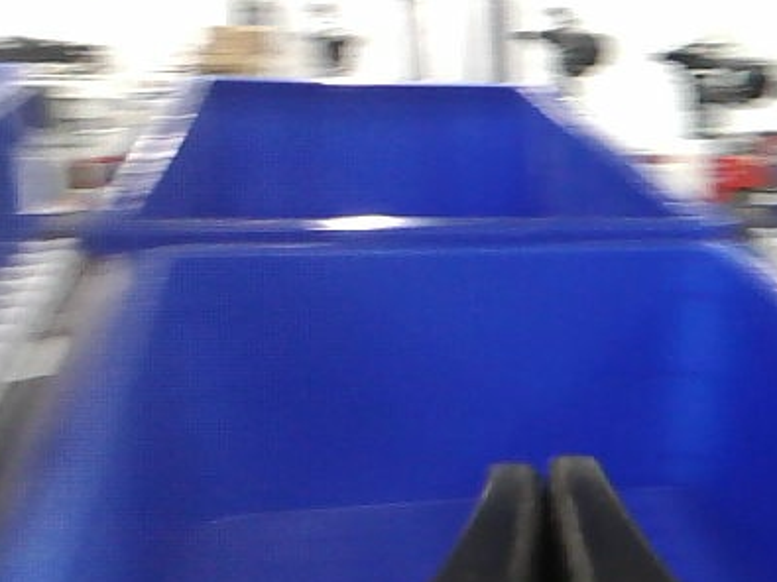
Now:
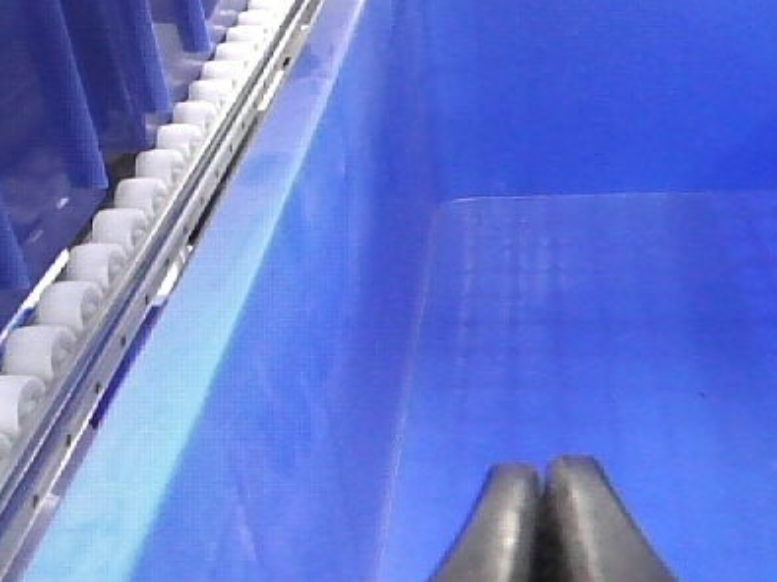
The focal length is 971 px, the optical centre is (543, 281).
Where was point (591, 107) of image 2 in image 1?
[347, 426]
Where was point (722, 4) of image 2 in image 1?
[465, 336]
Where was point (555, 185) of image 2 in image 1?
[314, 500]
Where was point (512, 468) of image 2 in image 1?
on the gripper
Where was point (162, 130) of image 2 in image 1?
out of view
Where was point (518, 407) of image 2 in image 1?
out of view
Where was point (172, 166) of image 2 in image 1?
out of view
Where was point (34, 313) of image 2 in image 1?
out of view
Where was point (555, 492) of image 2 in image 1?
on the gripper
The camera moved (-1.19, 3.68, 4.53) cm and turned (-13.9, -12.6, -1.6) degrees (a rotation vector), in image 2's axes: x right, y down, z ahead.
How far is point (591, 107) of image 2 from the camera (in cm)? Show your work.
In image 1: (347, 426)
Lens distortion: small
Corrected for the turn = (347, 426) rotated by (13.9, 12.6, 1.6) degrees = (564, 185)
Shift in y = 185 − 107 = 78 px
Pixels from centre = 185 − 281 = -96 px
Depth = (focal length × move down − pixels from centre × move ahead) ÷ shift = (971 × 3.68 − (-96) × 4.53) ÷ 78 = (3573.28 − (-434.88)) ÷ 78 = 4008.16 ÷ 78 = 51.4 cm
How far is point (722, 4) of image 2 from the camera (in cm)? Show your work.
In image 1: (465, 336)
Lens distortion: small
Corrected for the turn = (465, 336) rotated by (13.9, 12.6, 1.6) degrees = (683, 98)
Shift in y = 98 − 4 = 94 px
Pixels from centre = 98 − 281 = -183 px
Depth = (focal length × move down − pixels from centre × move ahead) ÷ shift = (971 × 3.68 − (-183) × 4.53) ÷ 94 = (3573.28 − (-828.99)) ÷ 94 = 4402.27 ÷ 94 = 46.8 cm
